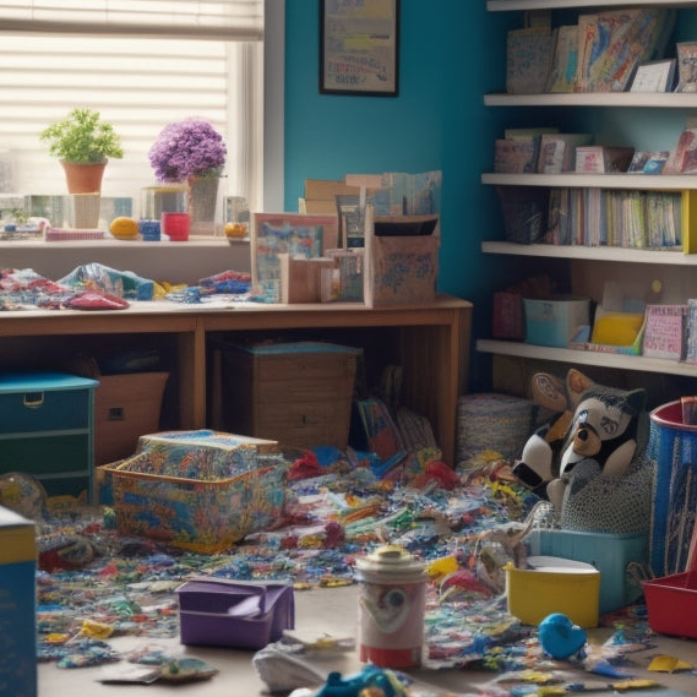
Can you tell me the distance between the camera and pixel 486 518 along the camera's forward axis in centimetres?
514

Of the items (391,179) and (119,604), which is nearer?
(119,604)

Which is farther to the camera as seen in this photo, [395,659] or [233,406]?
[233,406]

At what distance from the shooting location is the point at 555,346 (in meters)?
6.24

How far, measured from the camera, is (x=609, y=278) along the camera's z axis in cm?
635

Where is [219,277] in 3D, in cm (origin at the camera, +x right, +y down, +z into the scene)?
(-47, -26, 599)

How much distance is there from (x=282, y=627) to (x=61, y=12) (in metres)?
2.88

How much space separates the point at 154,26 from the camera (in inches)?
240

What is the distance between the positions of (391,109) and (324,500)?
5.96 ft

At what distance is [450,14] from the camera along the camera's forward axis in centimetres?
650

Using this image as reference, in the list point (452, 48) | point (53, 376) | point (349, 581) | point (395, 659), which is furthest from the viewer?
point (452, 48)

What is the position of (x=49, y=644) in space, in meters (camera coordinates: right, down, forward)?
(-0.72, 0.71, 3.89)

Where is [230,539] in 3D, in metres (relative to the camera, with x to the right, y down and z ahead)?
(-0.35, 0.58, 4.90)

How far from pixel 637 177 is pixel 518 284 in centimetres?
92

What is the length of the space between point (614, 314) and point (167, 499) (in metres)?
2.04

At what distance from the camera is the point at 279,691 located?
3606 millimetres

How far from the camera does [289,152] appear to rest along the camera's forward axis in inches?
248

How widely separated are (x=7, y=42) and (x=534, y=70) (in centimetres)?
203

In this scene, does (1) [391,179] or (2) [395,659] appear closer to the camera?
(2) [395,659]

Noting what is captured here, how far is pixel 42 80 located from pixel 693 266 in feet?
8.18

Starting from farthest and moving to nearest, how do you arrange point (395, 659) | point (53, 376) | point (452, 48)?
point (452, 48)
point (53, 376)
point (395, 659)

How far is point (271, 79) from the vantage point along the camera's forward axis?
623 centimetres

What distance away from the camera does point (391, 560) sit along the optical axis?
3.68m
